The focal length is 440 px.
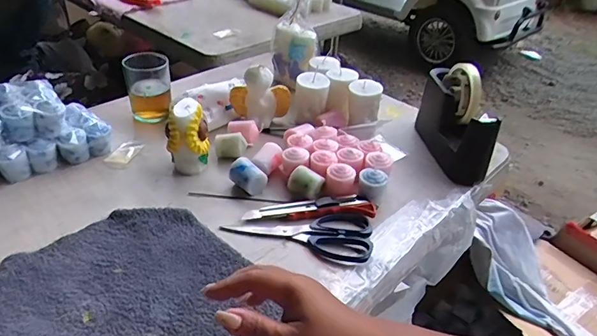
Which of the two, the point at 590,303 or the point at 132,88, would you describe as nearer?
the point at 132,88

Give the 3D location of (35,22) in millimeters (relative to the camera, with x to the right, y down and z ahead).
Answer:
(-723, -401, 1221)

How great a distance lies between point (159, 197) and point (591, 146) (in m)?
2.44

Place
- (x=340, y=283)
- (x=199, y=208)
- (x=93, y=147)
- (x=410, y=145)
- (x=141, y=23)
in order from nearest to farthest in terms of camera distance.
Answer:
(x=340, y=283) < (x=199, y=208) < (x=93, y=147) < (x=410, y=145) < (x=141, y=23)

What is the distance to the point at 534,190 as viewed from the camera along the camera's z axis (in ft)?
6.43

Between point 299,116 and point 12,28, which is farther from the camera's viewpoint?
point 12,28

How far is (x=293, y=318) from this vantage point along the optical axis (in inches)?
13.15

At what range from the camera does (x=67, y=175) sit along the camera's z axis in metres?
0.64

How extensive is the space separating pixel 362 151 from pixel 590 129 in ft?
7.85

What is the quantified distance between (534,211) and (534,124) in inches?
27.14

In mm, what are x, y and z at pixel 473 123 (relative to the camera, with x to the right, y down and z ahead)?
(238, -60, 603)

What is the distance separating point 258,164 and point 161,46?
67.5 cm

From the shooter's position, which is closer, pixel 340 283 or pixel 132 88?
pixel 340 283

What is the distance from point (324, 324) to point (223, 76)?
2.369 feet

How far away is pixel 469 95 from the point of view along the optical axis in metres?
0.65

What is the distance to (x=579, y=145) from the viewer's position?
91.78 inches

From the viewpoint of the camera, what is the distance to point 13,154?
58.8cm

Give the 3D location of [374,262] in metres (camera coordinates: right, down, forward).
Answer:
(0.088, 0.110, 0.515)

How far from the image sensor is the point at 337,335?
1.082ft

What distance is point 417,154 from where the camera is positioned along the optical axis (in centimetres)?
72.6

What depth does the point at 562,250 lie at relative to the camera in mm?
1224

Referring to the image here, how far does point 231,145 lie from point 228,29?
1.856ft

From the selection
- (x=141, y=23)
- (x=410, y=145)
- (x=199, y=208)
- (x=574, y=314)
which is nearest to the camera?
(x=199, y=208)
